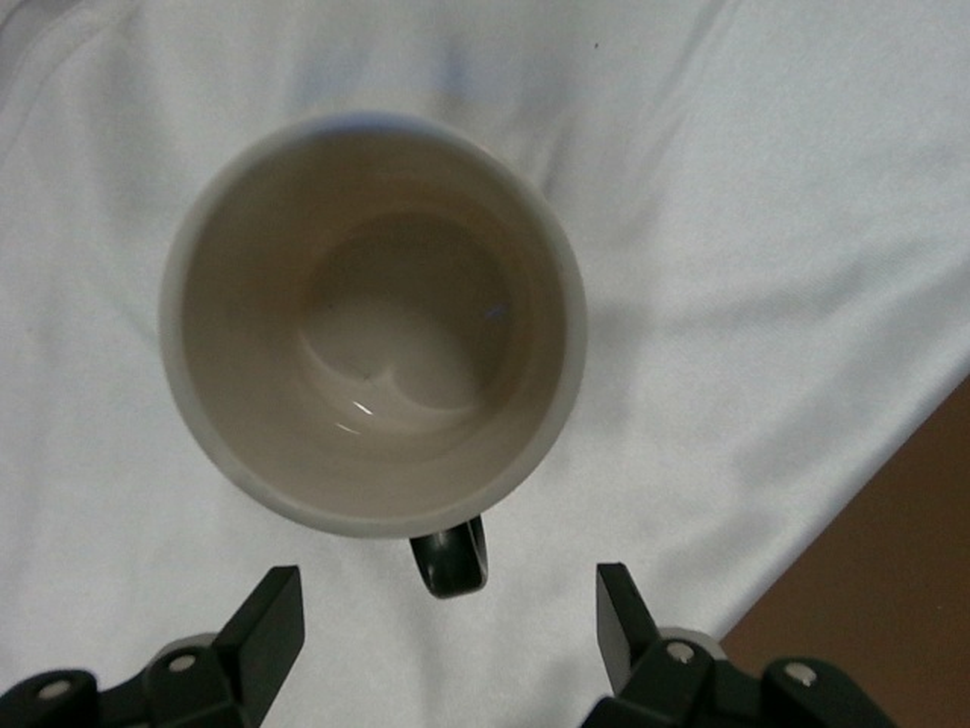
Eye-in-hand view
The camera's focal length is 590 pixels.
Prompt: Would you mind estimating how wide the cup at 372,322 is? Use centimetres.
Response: I'd estimate 11.2 centimetres.

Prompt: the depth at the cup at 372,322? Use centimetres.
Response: About 21.1 centimetres.

